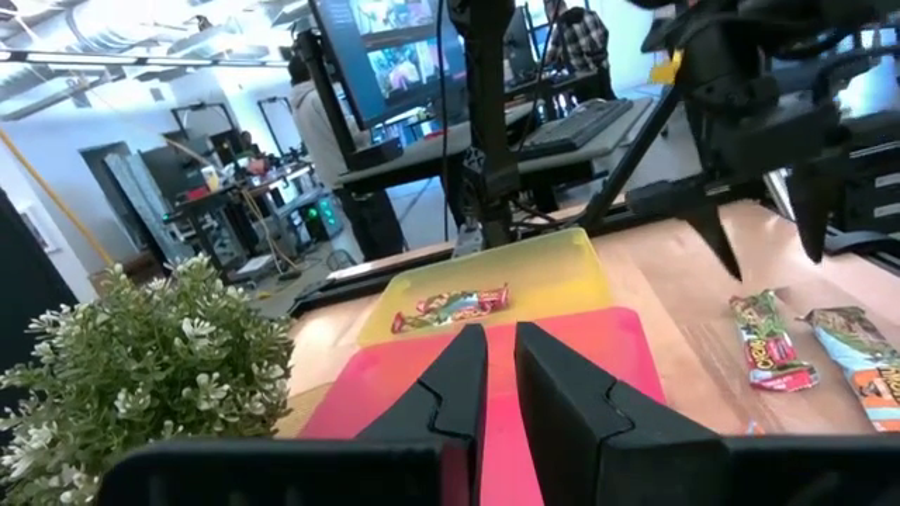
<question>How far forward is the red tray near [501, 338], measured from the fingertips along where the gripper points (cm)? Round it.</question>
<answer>25</answer>
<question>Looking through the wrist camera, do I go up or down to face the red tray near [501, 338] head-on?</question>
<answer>down</answer>
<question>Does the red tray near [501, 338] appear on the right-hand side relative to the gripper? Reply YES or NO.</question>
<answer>YES</answer>
